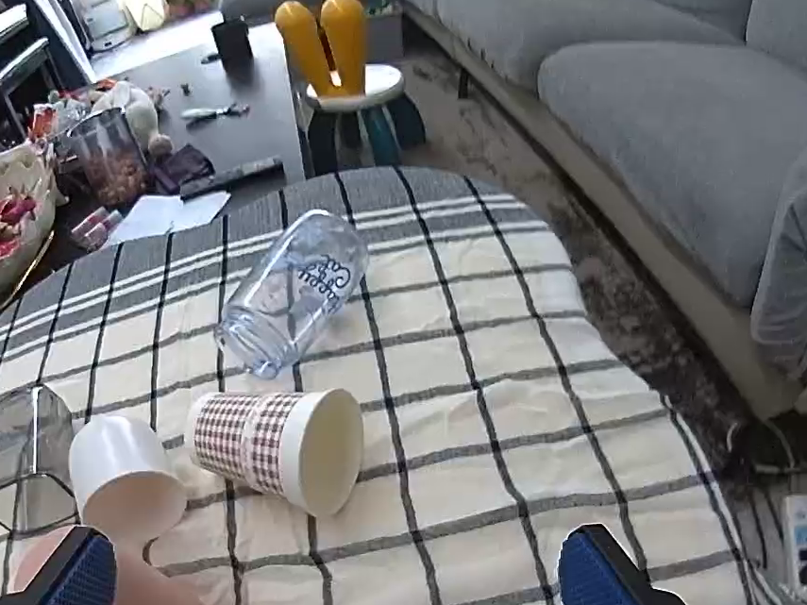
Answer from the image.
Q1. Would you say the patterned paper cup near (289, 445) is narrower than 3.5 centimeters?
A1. nope

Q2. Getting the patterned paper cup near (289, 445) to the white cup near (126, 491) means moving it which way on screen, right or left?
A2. left

